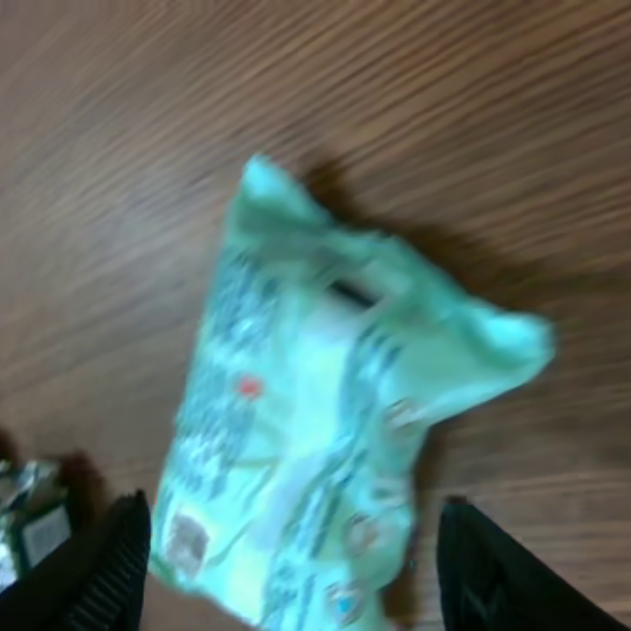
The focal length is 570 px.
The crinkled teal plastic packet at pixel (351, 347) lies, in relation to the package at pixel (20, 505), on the right side of it in the image.
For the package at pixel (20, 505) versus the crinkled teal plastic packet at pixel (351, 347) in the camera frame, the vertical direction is down.
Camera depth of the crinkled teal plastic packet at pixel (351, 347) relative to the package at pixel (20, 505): closer.
